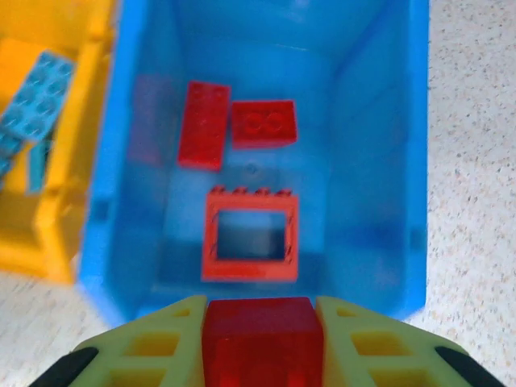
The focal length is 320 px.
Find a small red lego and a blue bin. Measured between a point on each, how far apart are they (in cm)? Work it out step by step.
Small red lego: pixel (262, 124), depth ≈ 23.6 cm
Blue bin: pixel (348, 60), depth ≈ 23.6 cm
Offset in the image plane ≈ 8.1 cm
Depth offset = 23.6 − 23.6 = 0.0 cm
Straight-line distance = √(offset in the image plane² + depth offset²) = √(8.1² + 0.0²) = 8.1 cm
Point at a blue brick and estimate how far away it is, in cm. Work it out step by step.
Position in the image: (31, 114)
Opposite edges: (18, 138), (59, 56)
Apparent span = √((59 − 18)² + (138 − 56)²) = 92 px
True span ≈ 6.5 cm
Depth = focal length × true span ÷ apparent span = 320 × 6.5 ÷ 92 = 22.6 cm
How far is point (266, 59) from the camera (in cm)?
26.3
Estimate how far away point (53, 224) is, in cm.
16.2
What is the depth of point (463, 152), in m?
0.281
